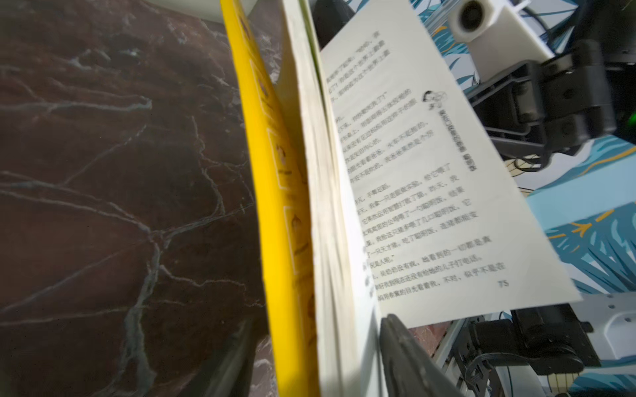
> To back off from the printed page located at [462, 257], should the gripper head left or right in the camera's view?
Left.
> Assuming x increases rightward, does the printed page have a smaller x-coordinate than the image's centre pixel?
No.
